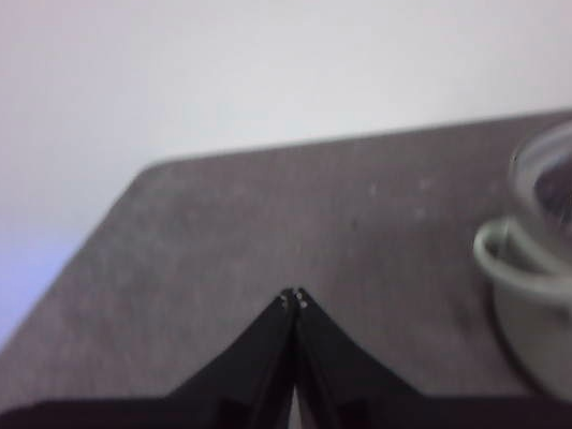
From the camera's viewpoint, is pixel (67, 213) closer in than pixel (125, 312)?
No.
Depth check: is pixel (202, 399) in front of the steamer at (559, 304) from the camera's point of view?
Yes.
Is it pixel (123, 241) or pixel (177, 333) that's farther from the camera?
Pixel (123, 241).
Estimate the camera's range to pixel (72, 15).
28.7 in.
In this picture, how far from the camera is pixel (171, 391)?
15.4 in.
